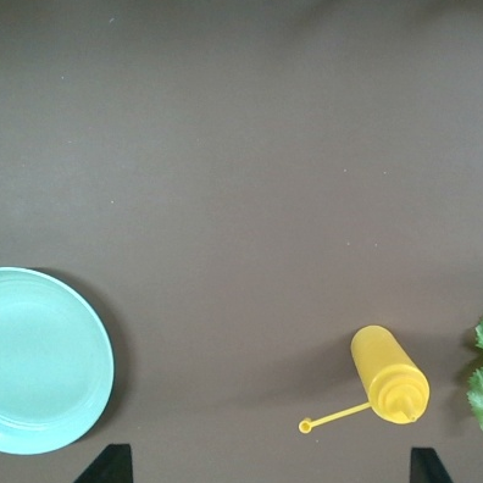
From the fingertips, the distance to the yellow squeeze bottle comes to 21.5 centimetres.
